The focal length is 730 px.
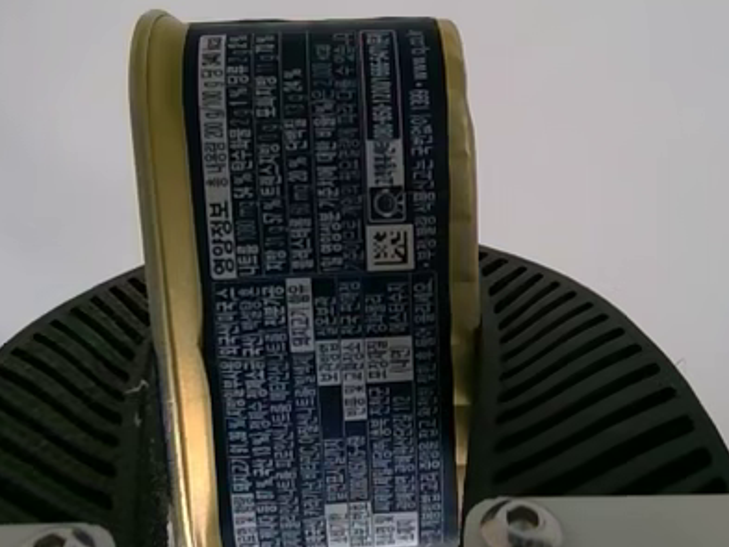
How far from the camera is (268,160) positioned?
3.95 inches

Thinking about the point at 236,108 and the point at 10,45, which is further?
the point at 10,45

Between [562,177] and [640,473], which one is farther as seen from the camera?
[562,177]

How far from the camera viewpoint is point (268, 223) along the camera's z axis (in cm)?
10.2

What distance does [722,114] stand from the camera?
0.62m

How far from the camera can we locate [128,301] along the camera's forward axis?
0.11m

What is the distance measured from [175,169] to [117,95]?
787 millimetres

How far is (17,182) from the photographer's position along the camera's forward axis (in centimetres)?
104.0

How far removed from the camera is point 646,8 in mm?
553

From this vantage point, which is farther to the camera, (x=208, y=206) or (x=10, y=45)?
(x=10, y=45)

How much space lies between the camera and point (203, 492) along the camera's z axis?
10.9 centimetres

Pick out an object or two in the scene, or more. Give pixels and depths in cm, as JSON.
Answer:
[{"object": "can", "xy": [327, 293], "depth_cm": 10.5}]

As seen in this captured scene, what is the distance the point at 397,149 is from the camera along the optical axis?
10.1 cm

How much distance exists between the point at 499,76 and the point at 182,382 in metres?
0.59

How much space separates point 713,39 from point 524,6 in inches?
6.04

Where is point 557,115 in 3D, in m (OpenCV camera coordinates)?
(0.180, -0.147, 0.662)

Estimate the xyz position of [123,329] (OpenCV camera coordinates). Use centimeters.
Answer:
(-3.5, 0.8, 10.7)

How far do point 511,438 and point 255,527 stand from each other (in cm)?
4.5
